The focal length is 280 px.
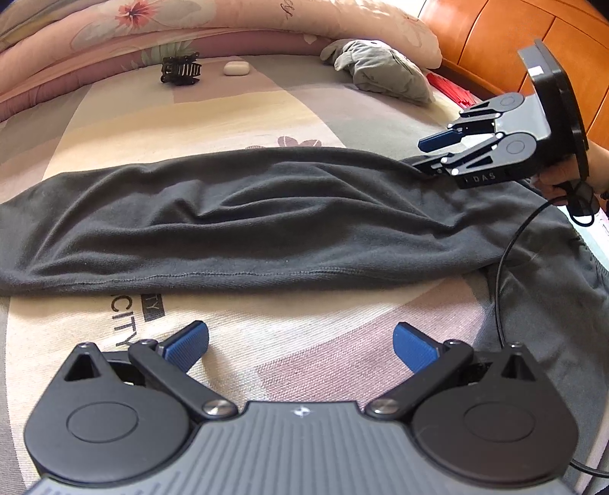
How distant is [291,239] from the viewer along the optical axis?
0.191m

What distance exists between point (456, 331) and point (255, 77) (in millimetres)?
490

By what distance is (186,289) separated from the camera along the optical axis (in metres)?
0.165

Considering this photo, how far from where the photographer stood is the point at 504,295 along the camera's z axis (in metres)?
0.187

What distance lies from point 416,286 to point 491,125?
0.625 feet

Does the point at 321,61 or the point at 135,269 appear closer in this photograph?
the point at 135,269

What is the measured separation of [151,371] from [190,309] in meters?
0.090

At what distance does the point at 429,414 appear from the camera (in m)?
0.054

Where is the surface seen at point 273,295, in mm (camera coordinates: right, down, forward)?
(-18, 24, 176)

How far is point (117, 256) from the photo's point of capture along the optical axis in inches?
6.53

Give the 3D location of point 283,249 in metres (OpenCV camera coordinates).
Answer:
(-0.012, -0.005, 0.191)

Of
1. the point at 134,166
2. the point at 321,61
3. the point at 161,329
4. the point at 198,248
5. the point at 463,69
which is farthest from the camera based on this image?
the point at 463,69

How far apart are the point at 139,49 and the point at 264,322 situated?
2.037 ft

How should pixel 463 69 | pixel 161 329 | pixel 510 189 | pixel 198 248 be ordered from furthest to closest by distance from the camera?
1. pixel 463 69
2. pixel 510 189
3. pixel 198 248
4. pixel 161 329

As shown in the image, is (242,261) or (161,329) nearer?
(161,329)

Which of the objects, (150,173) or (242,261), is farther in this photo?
(150,173)

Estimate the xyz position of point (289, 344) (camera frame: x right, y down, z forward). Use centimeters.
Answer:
(-0.7, 4.9, 15.6)

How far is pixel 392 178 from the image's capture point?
260 millimetres

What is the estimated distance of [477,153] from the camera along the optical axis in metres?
0.202

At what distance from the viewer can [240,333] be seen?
156 millimetres

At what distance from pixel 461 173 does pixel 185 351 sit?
0.775 ft

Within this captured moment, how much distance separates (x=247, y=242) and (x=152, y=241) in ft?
0.221

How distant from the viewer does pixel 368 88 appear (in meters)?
0.441
